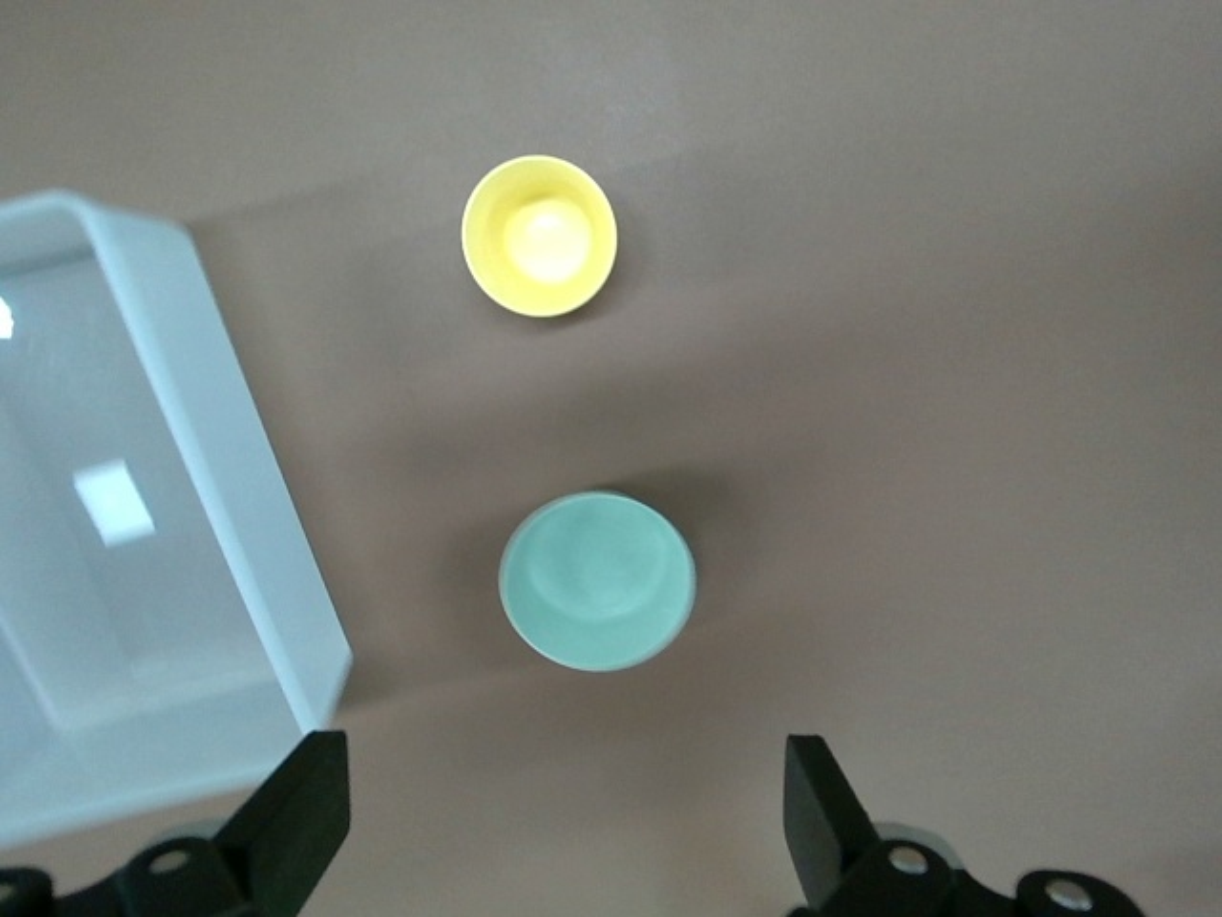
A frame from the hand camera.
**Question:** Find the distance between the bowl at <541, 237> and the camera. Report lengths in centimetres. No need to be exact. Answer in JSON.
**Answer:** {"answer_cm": 43}

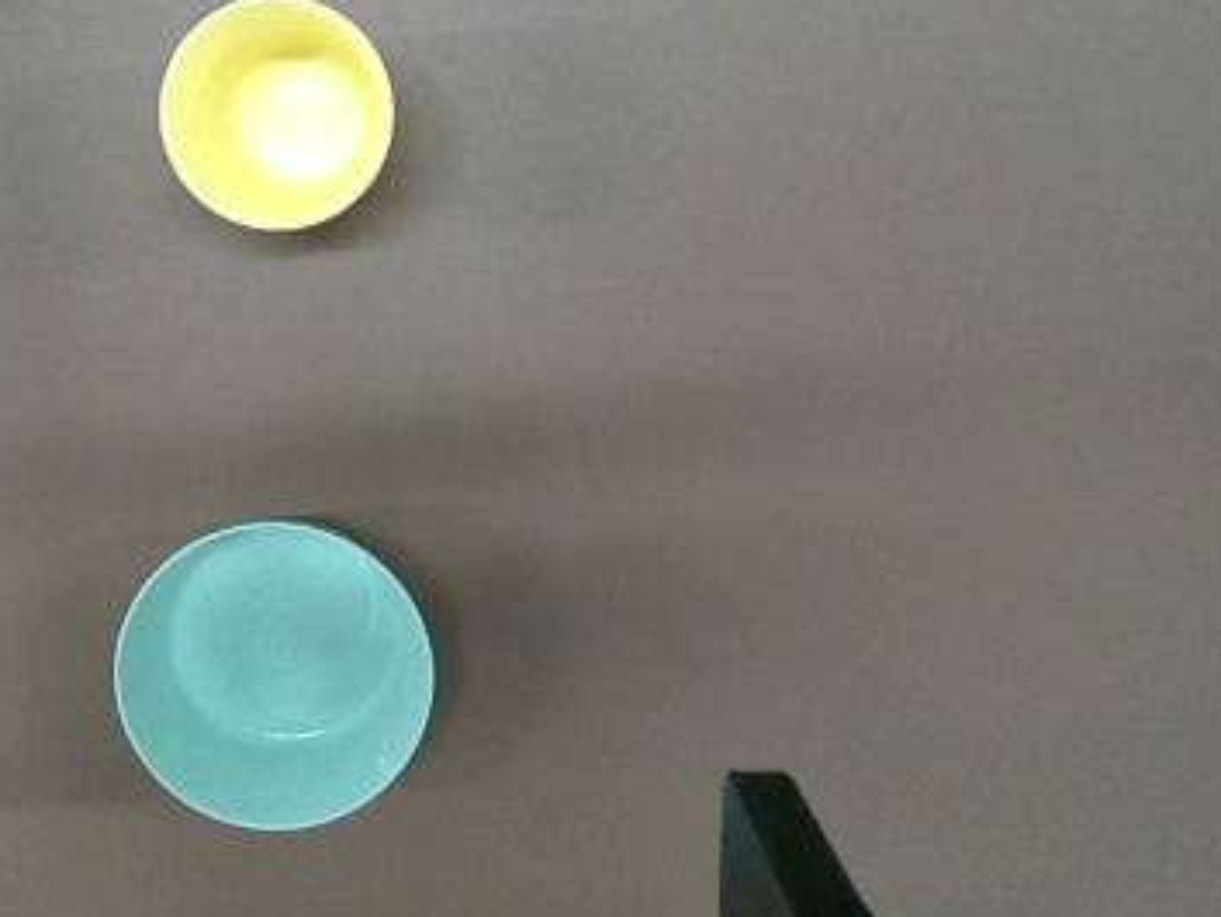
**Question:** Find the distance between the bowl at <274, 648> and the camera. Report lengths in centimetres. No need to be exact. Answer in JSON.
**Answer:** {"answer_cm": 54}

